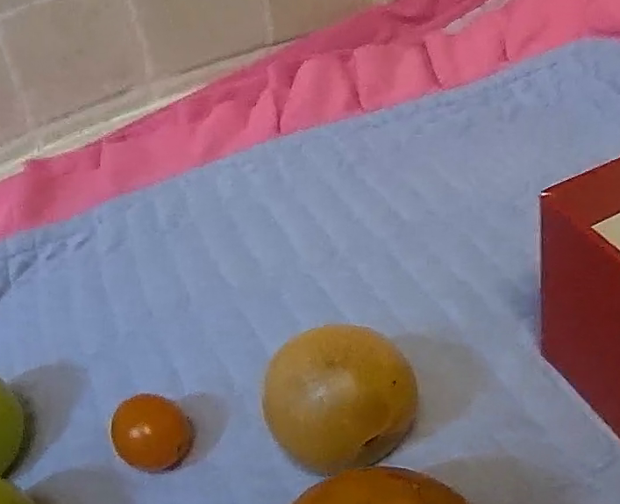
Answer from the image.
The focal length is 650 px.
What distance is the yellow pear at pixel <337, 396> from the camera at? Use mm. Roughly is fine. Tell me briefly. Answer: About 175mm from the camera.
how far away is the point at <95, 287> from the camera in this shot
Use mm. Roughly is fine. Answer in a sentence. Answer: Its depth is about 283mm.
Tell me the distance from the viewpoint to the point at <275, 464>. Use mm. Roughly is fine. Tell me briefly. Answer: Close to 195mm.
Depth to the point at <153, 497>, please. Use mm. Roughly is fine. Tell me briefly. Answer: 193mm.
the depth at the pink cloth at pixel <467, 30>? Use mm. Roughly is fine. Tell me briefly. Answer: Looks like 385mm.
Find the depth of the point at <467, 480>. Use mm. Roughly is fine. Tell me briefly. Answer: Estimated at 180mm.
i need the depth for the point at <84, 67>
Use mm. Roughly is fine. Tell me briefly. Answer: Roughly 361mm.
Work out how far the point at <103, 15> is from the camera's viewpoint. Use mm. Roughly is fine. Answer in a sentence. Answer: The point at <103, 15> sits about 349mm away.
